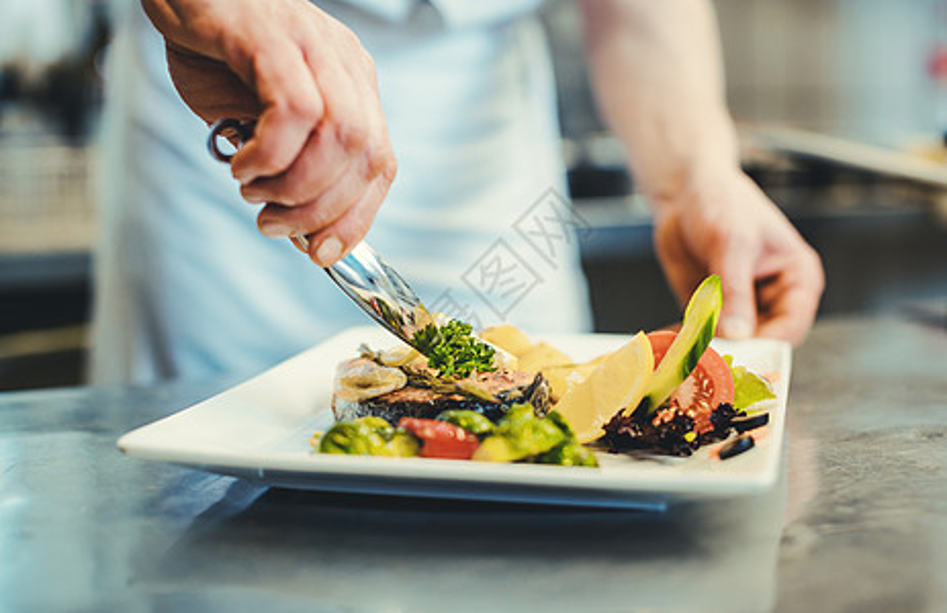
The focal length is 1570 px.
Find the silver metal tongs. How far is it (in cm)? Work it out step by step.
Pixel: (352, 266)
Opposite edges: (213, 125), (422, 352)
Apparent span = √((422 - 213)² + (352 - 125)²) = 309 px
Physical span ≈ 14.7 cm
Depth = focal length × physical span / apparent span = 1570 × 14.7 / 309 = 74.7 cm
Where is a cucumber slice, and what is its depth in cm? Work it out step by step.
Pixel: (686, 344)
Opposite edges: (649, 413), (718, 276)
Apparent span = √((718 - 649)² + (413 - 276)²) = 153 px
Physical span ≈ 7.0 cm
Depth = focal length × physical span / apparent span = 1570 × 7.0 / 153 = 71.8 cm
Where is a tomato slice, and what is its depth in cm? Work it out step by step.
Pixel: (698, 383)
Opposite edges: (661, 332), (712, 428)
Apparent span = √((712 - 661)² + (428 - 332)²) = 109 px
Physical span ≈ 5.1 cm
Depth = focal length × physical span / apparent span = 1570 × 5.1 / 109 = 73.5 cm
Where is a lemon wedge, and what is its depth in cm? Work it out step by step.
Pixel: (608, 389)
Opposite edges: (571, 426), (649, 342)
Apparent span = √((649 - 571)² + (426 - 342)²) = 115 px
Physical span ≈ 5.2 cm
Depth = focal length × physical span / apparent span = 1570 × 5.2 / 115 = 71.0 cm
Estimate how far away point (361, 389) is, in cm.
74.0
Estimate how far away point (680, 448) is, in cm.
69.6
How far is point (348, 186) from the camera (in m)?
0.669
